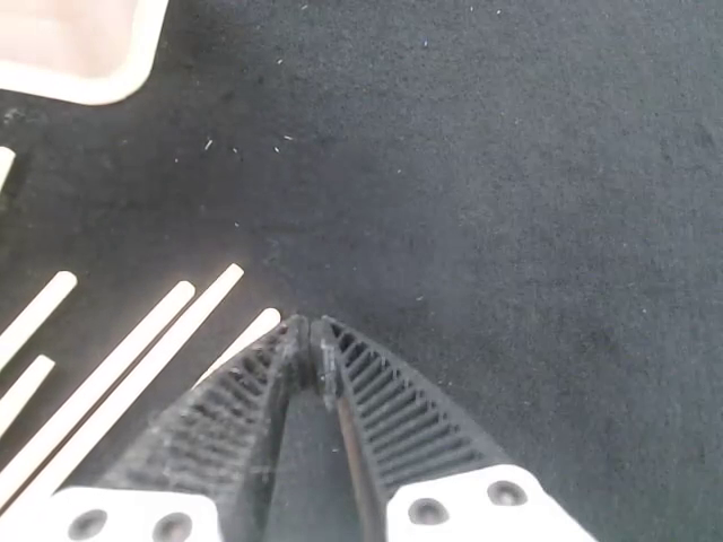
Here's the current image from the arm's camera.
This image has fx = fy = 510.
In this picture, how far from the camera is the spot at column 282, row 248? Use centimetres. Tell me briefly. Depth: 16.4cm.
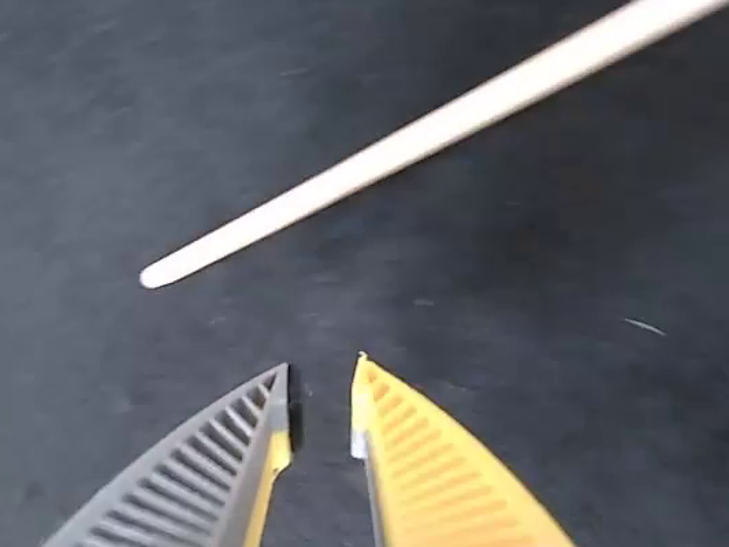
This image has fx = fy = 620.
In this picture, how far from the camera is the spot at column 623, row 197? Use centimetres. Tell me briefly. Depth: 12.7cm.
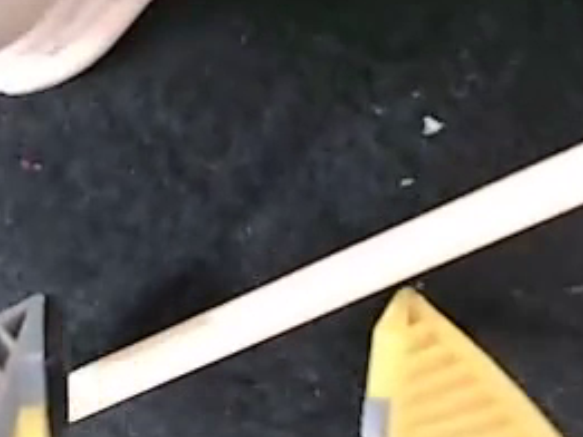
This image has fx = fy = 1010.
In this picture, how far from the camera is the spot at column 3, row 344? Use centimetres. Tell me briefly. Depth: 11.3cm.
